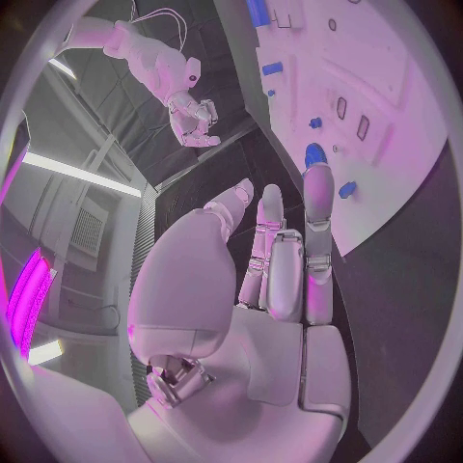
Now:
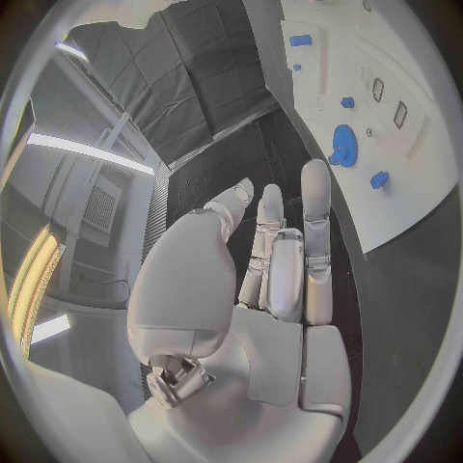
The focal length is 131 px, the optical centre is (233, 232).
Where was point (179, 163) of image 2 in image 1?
[166, 184]
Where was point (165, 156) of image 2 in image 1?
[151, 178]
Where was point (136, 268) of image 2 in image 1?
[125, 293]
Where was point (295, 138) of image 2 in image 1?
[276, 154]
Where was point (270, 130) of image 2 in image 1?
[252, 149]
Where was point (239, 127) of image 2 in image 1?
[223, 148]
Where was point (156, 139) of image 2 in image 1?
[143, 161]
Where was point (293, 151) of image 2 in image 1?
[275, 167]
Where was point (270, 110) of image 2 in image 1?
[250, 130]
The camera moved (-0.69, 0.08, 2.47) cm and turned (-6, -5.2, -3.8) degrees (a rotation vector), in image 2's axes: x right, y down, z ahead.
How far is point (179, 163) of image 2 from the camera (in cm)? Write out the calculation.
Same point in image 1: (166, 184)
Lens distortion: too large to triangulate
Estimated depth ≈ 133.8 cm
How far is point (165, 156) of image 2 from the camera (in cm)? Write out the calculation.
Same point in image 1: (151, 178)
Lens distortion: too large to triangulate
Estimated depth ≈ 119.4 cm
